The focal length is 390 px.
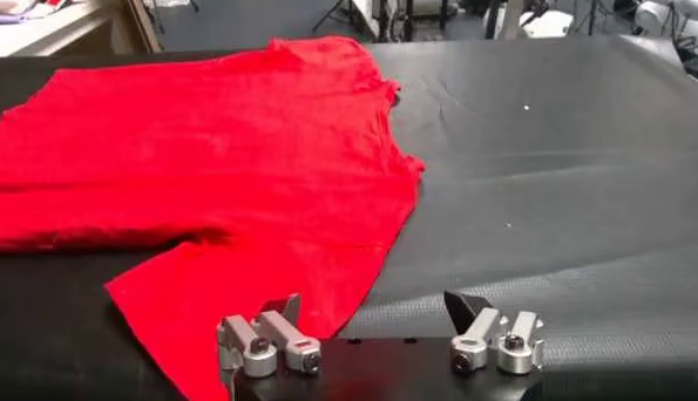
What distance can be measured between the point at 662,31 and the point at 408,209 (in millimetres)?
1768

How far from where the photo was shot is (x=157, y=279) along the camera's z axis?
283mm

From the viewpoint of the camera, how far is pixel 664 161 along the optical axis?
37.7cm

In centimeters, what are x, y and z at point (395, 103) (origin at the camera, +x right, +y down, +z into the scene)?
(6.0, -12.2, 49.2)

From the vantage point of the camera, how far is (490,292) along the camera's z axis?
272 millimetres

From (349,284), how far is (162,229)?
162 millimetres

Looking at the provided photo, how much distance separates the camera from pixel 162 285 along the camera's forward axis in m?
0.280

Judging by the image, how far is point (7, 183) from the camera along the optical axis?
14.99 inches

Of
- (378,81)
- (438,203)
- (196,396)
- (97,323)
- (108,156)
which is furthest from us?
(378,81)

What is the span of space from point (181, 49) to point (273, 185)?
10.407 feet

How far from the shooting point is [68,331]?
26.4 centimetres

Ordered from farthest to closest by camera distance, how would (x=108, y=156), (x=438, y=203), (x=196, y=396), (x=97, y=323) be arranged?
(x=108, y=156)
(x=438, y=203)
(x=97, y=323)
(x=196, y=396)

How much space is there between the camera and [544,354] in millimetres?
234

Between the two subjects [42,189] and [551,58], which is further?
[551,58]

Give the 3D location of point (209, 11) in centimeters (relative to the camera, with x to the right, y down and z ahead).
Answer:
(-137.2, -186.2, 384.1)

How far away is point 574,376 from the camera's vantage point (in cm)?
22.6

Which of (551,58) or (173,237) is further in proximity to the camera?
(551,58)

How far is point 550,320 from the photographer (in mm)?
251

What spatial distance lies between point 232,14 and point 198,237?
3.964 meters

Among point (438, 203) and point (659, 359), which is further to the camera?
point (438, 203)

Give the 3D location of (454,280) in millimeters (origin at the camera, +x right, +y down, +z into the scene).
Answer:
(78, 59, 281)

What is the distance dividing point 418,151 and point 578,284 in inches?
7.87

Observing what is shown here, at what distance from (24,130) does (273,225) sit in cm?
37.9
